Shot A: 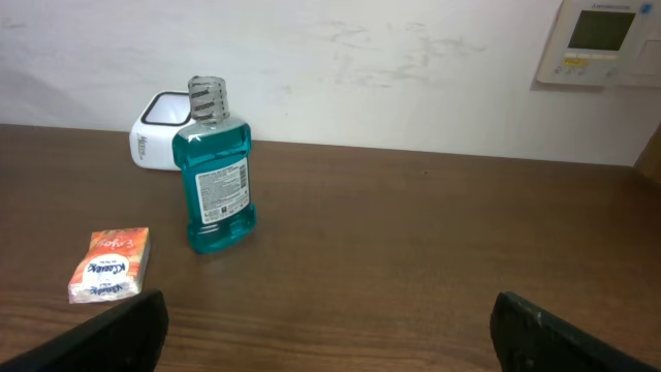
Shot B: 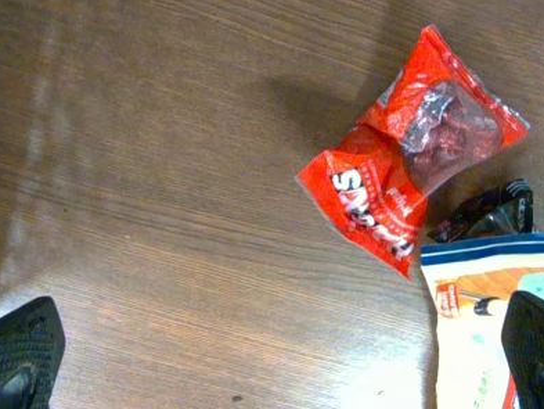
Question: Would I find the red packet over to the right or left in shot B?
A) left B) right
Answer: B) right

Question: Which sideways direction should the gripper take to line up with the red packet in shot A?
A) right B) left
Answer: B) left

